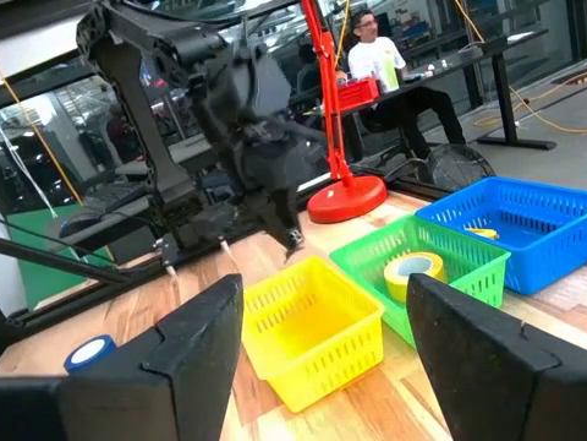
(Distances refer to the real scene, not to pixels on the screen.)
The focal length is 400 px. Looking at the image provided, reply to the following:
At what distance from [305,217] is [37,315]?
1.737ft

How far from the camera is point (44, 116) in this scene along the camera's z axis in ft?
10.278

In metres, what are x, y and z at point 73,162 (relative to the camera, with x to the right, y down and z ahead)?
(-1.825, -0.483, 3.280)

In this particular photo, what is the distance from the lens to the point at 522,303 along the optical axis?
34.5 centimetres

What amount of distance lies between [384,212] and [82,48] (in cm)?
52.8

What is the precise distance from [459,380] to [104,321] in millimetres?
667

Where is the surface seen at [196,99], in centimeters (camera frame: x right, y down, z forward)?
(-10.4, -12.9, 42.4)

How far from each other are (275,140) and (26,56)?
3626 mm

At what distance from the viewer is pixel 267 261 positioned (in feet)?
2.062

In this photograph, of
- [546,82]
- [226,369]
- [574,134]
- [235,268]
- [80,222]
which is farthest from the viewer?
[546,82]

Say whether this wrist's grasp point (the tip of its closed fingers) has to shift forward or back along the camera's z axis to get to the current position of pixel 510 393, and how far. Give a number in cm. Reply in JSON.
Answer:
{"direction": "back", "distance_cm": 4.5}

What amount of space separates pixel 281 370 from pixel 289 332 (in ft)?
0.422

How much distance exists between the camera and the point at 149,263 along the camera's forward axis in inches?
29.84

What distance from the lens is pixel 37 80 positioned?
123.56 inches

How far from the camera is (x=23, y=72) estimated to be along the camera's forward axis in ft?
10.202

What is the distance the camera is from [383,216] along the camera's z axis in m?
0.636

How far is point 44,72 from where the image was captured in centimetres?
314.4

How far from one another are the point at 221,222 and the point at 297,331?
14.3cm

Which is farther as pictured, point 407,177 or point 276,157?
point 407,177

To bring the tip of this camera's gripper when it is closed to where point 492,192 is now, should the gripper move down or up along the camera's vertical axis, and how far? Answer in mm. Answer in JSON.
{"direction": "up", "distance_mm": 51}

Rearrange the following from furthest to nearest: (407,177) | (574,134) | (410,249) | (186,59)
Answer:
(574,134) > (407,177) > (410,249) > (186,59)

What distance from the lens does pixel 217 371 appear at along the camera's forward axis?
0.080 metres

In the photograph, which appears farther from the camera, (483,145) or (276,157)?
(483,145)

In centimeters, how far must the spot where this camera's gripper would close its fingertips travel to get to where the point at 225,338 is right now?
3.5

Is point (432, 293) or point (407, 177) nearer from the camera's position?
point (432, 293)

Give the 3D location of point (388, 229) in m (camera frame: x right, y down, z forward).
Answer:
(0.107, 0.010, 0.450)

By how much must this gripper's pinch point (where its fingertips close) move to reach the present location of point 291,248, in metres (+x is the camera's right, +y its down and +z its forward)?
(-0.012, 0.015, 0.387)
